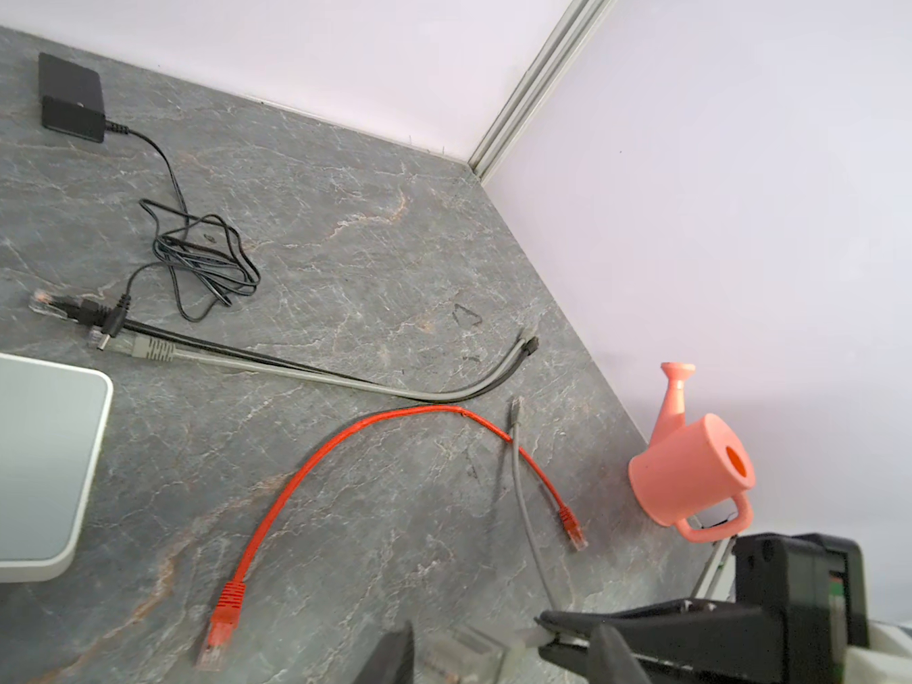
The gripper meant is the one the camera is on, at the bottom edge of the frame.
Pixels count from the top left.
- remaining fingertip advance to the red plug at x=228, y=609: 4.6 in
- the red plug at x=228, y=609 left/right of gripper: Left
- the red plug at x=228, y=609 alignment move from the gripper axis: Left: 5.6 in, down: 4.8 in
